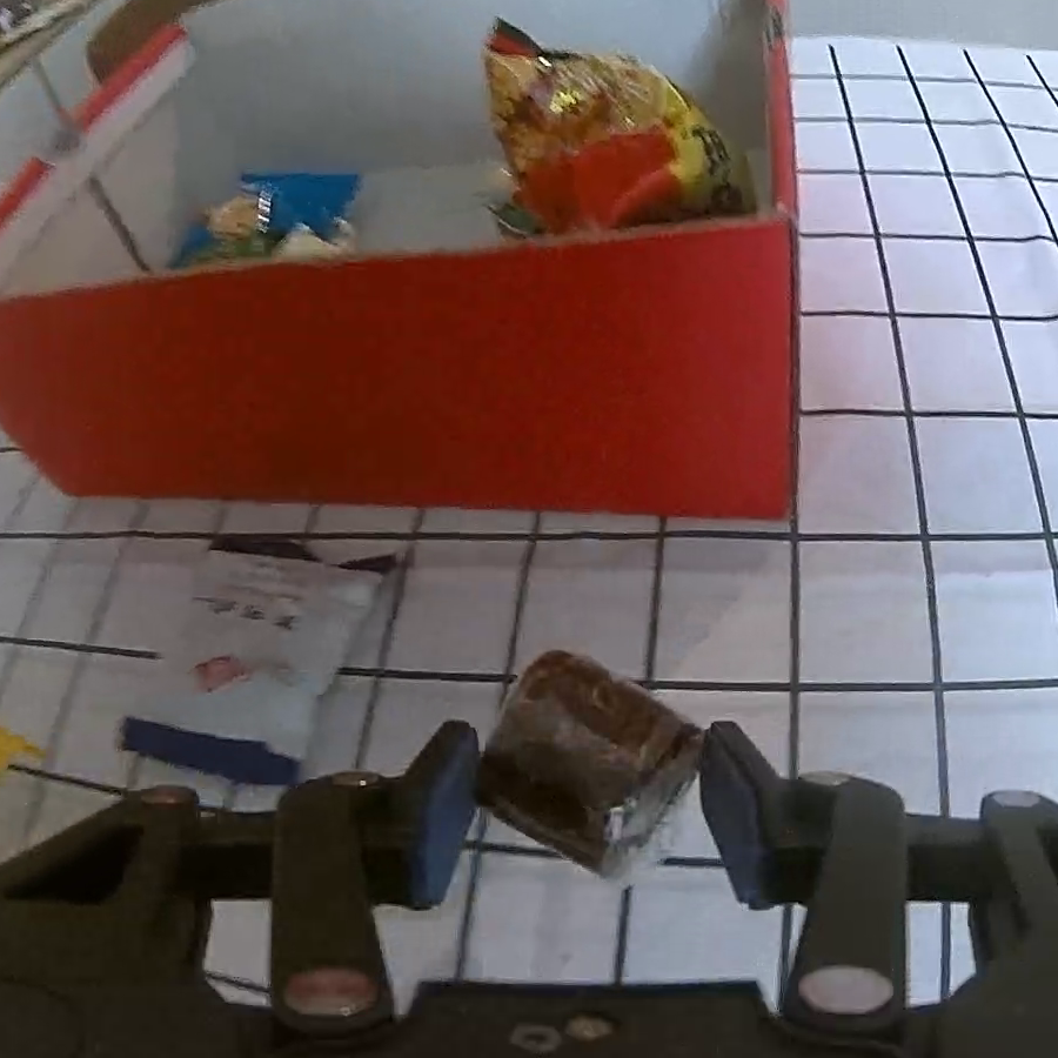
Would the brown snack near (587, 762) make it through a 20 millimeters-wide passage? nope
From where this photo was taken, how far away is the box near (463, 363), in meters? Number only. 0.206
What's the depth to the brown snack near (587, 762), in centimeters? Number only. 13.4
